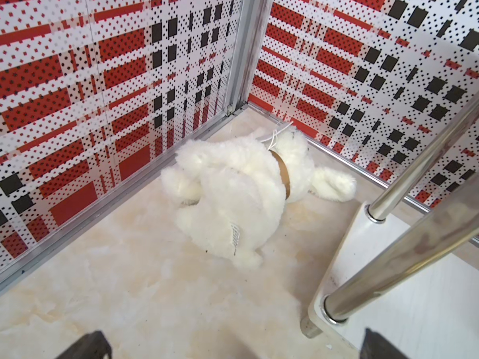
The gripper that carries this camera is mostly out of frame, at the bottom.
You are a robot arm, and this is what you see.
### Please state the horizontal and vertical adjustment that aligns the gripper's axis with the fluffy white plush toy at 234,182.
0.007 meters to the right, 0.033 meters down

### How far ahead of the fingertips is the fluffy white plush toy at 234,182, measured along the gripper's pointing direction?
0.206 meters

